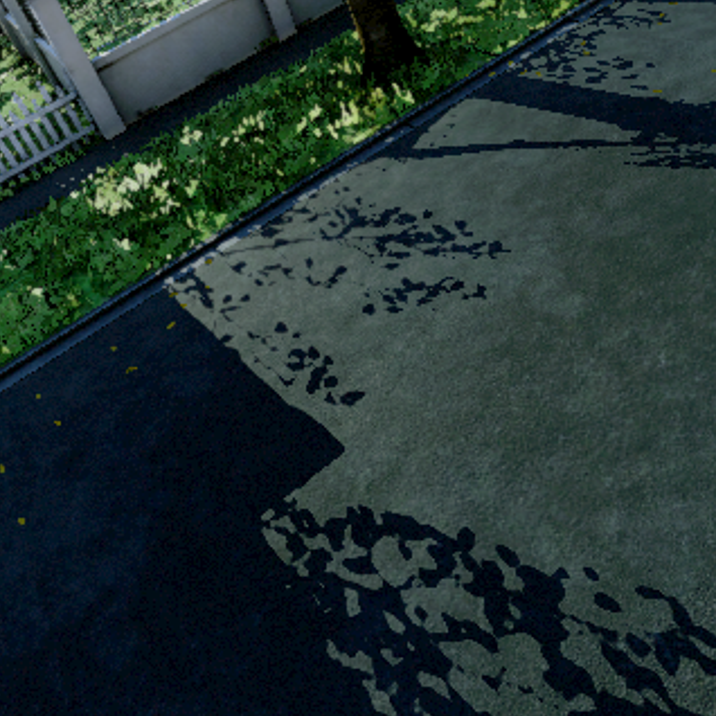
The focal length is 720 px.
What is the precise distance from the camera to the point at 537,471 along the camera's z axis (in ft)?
16.4

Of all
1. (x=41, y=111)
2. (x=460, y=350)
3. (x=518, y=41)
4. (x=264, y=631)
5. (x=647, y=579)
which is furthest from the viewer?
(x=41, y=111)

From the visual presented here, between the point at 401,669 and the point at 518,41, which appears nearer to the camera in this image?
the point at 401,669

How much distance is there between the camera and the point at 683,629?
13.7 ft

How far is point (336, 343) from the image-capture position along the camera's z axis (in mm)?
6288

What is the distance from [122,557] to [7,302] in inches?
166

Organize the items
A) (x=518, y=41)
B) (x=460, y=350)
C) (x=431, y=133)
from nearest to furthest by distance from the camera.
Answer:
(x=460, y=350) < (x=431, y=133) < (x=518, y=41)

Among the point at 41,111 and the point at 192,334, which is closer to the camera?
the point at 192,334

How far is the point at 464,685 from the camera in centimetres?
427

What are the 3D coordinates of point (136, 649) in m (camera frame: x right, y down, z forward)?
(-1.46, 1.83, 4.90)

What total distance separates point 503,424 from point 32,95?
39.0ft

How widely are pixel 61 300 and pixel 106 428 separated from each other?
221cm

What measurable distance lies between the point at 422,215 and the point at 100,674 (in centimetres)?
475

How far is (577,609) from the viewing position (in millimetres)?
4381

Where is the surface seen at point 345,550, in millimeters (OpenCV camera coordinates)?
(-110, 1201, 4970)

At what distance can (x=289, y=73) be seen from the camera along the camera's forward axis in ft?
33.9

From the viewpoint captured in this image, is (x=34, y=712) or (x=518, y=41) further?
(x=518, y=41)

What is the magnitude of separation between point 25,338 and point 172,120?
14.7 ft

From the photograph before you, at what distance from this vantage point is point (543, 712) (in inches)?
161

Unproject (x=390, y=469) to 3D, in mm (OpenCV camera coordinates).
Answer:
(200, 731, 5287)

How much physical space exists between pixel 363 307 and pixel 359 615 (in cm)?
271

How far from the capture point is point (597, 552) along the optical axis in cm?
455

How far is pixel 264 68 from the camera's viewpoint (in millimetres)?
10698
